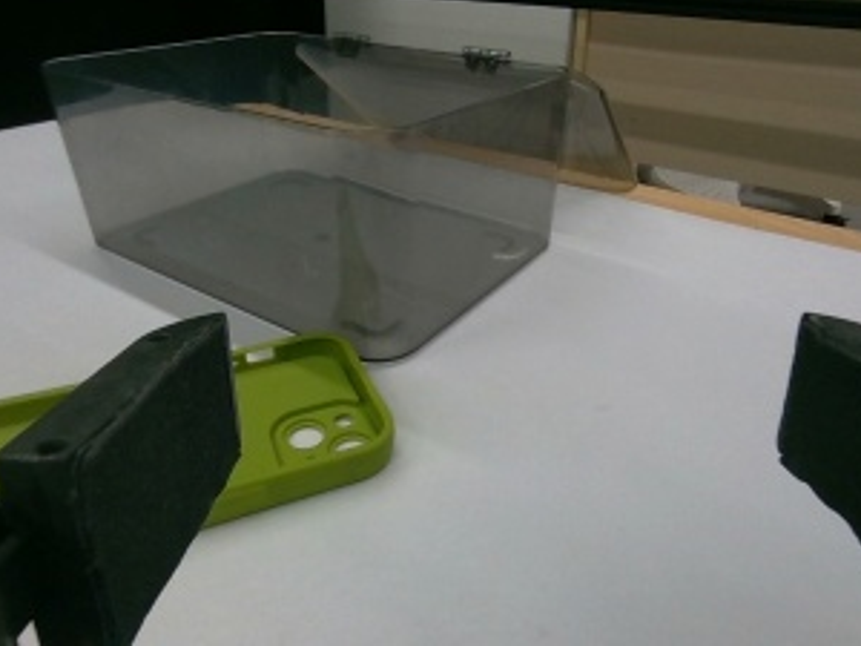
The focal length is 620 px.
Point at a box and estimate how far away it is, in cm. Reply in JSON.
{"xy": [320, 173], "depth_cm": 22.7}
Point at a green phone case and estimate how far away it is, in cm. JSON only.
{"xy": [317, 420], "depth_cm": 22.6}
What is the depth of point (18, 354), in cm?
26.0
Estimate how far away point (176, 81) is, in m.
0.37
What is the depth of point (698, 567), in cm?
17.8
